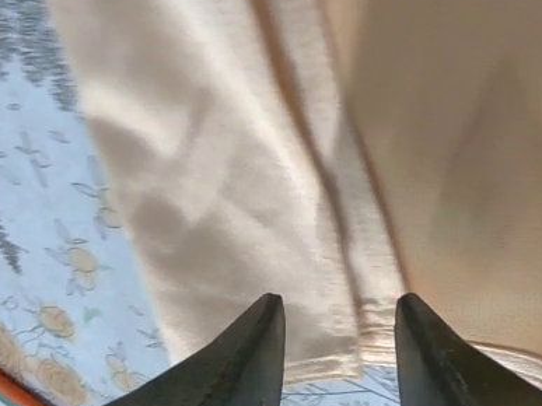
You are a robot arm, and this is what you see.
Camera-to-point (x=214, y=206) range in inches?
7.4 inches
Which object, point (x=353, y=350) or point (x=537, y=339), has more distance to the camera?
Point (x=353, y=350)
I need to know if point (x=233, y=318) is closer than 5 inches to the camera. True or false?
False
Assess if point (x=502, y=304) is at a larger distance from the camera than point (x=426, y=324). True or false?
True
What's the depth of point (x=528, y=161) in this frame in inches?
5.5 inches
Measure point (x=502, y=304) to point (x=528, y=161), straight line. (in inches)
1.6 inches
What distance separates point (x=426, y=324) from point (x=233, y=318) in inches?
4.0 inches
